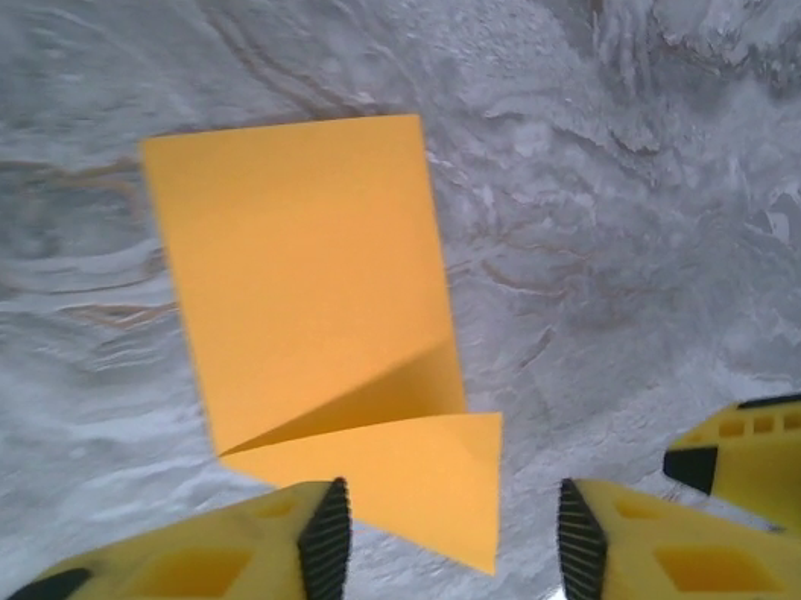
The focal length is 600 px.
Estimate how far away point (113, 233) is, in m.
0.17
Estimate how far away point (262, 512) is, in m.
0.08
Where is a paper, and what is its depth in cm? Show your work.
Location: (301, 227)
Opposite edges: (281, 127), (381, 528)
Apparent size = √((381 − 281)² + (528 − 127)²) = 413 px
Actual size ≈ 14.7 cm
Distance from the camera = focal length × actual size / apparent size = 600 × 14.7 / 413 = 21.4 cm
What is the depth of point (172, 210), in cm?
17.6
